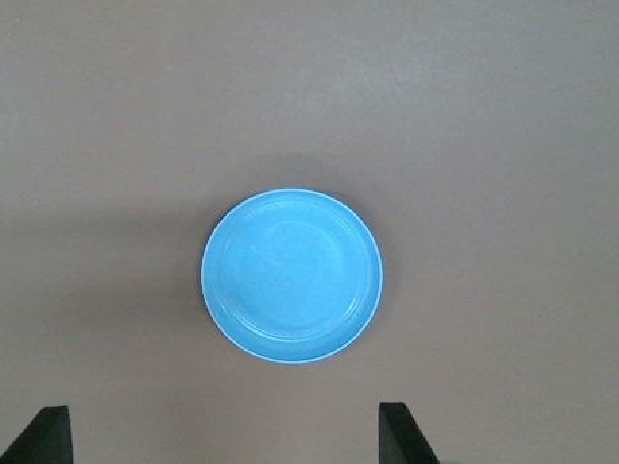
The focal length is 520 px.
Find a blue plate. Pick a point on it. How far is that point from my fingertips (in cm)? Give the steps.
Where the fingertips would meet: pixel (224, 413), depth ≈ 16.4 cm
Blue plate: pixel (290, 261), depth ≈ 59.1 cm
Ahead = object depth − fingertip depth = 59.1 − 16.4 = 42.7 cm
Right of the fingertips ≈ 4.6 cm
Down from the fingertips ≈ -1.7 cm
Total distance = √(ahead² + right² + down²) = √(42.7² + 4.6² + (-1.7)²) = 43.0 cm
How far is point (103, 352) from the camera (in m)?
0.625
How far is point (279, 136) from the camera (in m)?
0.572
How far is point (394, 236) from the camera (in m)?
0.583
